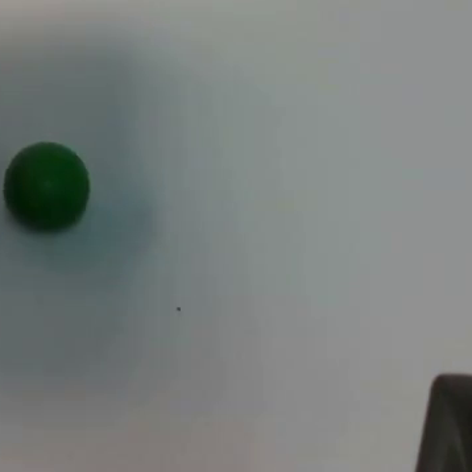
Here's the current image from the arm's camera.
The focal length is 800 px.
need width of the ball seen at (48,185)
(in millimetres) ~43 mm
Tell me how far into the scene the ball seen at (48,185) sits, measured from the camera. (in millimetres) ~395 mm
